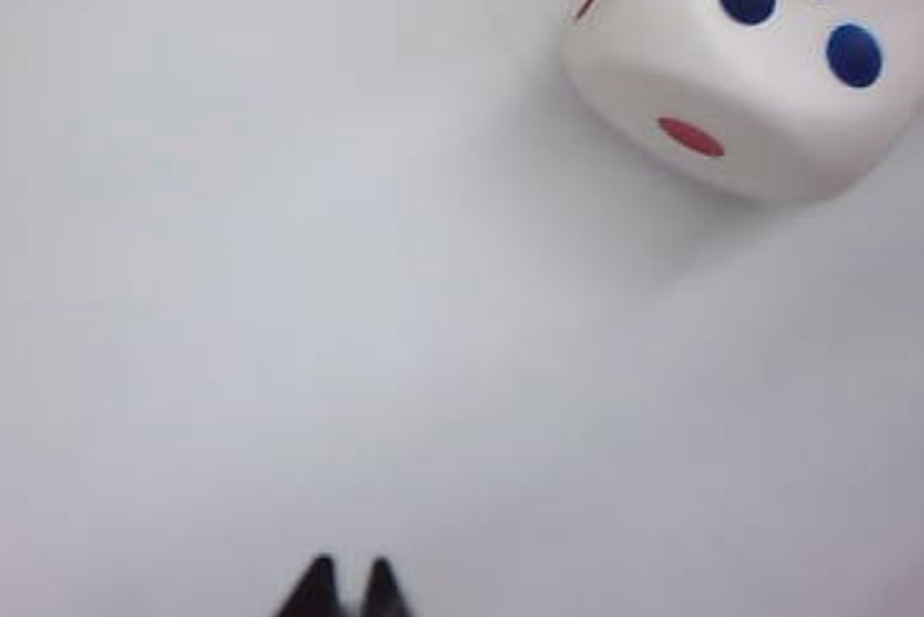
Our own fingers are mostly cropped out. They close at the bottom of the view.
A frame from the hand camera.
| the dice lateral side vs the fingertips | right |
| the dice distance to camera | 0.290 m |
